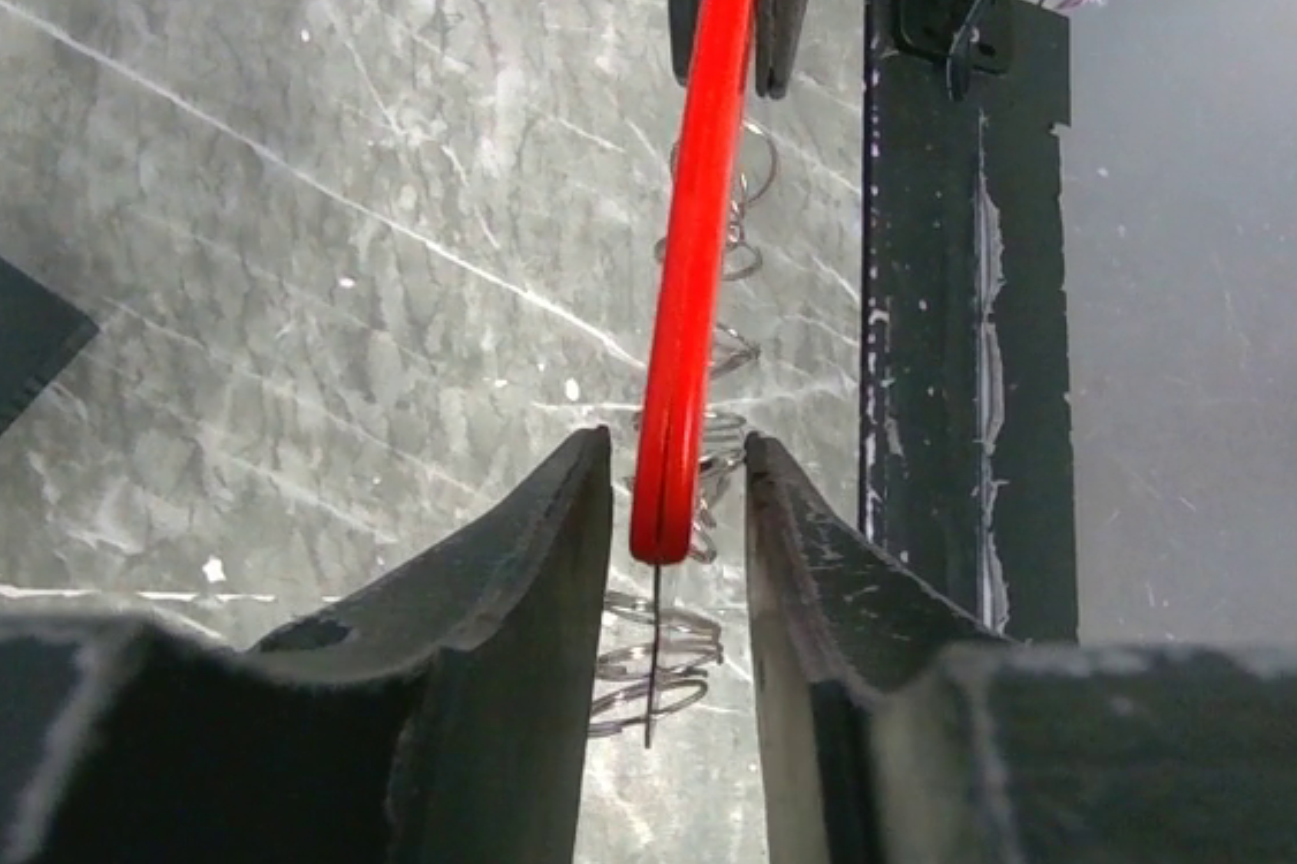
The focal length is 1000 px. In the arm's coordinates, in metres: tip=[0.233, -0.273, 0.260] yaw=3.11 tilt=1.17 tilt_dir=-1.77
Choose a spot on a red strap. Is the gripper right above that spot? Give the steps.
Red strap: at (717, 70)
Going straight down, the gripper lands at: (452, 530)
Gap right in the picture ≈ -0.009 m (measured parallel to the ground, though from here the point appears right of the landing spot)
Gap up in the picture ≈ 0.042 m
Picture right, in the arm's axes = (cos(yaw), sin(yaw)) = (cos(3.11), sin(3.11)) = (-1.000, 0.032)
Picture up, in the arm's axes = (-sin(yaw), cos(yaw)) = (-0.032, -1.000)
Move = gap right * picture right + gap up * picture up = -0.009 * (-1.000, 0.032) + 0.042 * (-0.032, -1.000) = (0.008, -0.042) m
New position = tip + move = (0.233, -0.273) + (0.008, -0.042) = (0.241, -0.315) m
Length of the move = sqrt(0.008^2 + (-0.042)^2) = 0.043 m
Lined up (within 0.02 m)? 0.043 >= 0.02, so no
